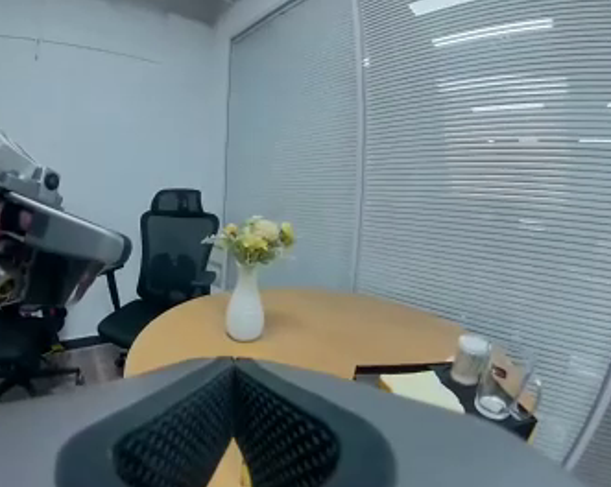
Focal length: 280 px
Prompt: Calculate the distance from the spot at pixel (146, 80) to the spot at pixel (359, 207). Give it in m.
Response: around 1.723 m

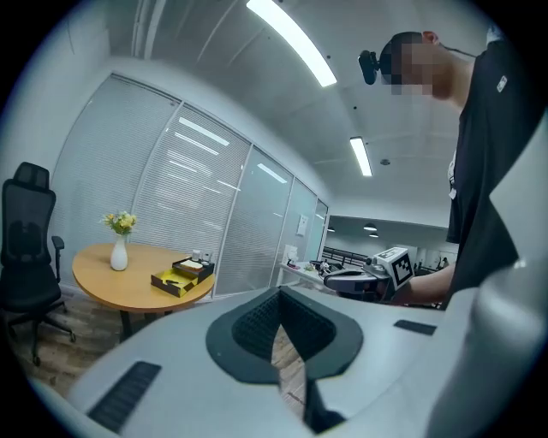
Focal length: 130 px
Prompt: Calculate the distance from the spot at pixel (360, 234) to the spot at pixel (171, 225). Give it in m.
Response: around 5.461 m

